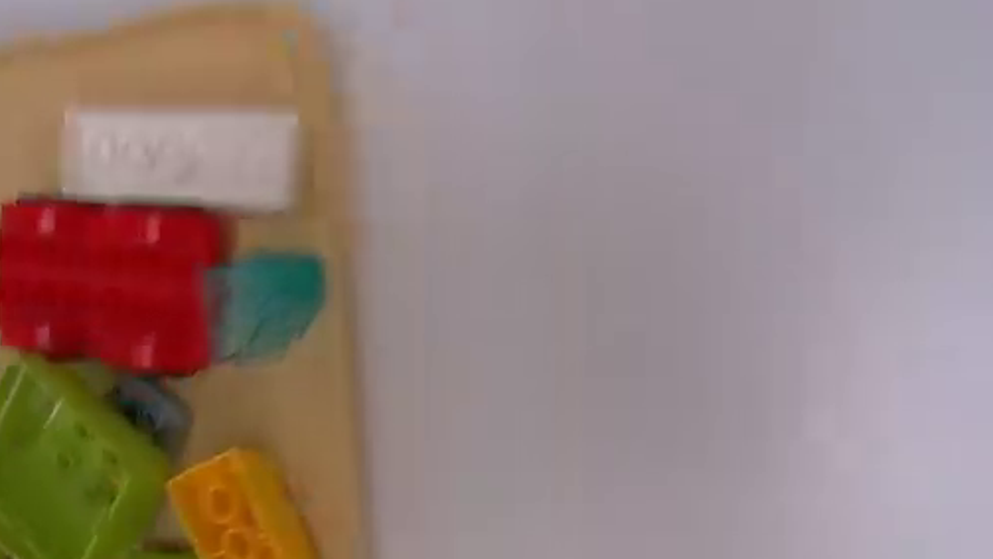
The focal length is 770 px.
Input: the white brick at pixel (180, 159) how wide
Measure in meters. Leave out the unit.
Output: 0.033
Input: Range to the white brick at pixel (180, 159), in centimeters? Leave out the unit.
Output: 27.1
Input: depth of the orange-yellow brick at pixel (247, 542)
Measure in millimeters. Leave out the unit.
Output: 270
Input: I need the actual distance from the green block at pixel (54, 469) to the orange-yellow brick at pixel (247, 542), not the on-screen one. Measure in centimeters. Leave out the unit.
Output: 8.0
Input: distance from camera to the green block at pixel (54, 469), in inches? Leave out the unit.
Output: 11.2
